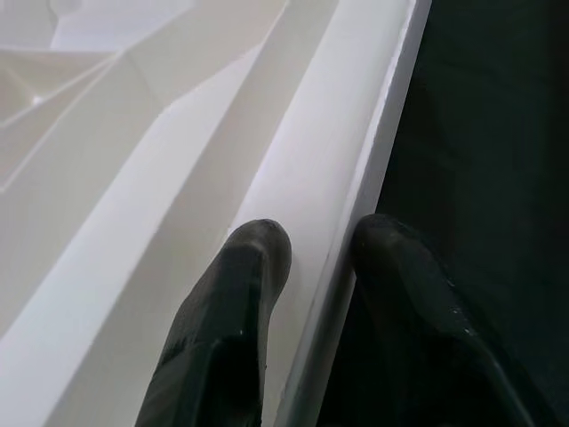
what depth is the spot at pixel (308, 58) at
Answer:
Close to 17.3 centimeters.
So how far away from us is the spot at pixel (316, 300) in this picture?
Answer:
8.4 centimeters or so.
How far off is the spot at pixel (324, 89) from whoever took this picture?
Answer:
16.2 centimeters or so.
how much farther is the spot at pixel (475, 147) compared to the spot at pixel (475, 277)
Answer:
by 3.1 centimeters
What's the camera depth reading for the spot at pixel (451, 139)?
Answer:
I'd say 16.0 centimeters.
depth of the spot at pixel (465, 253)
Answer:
13.1 centimeters, roughly.
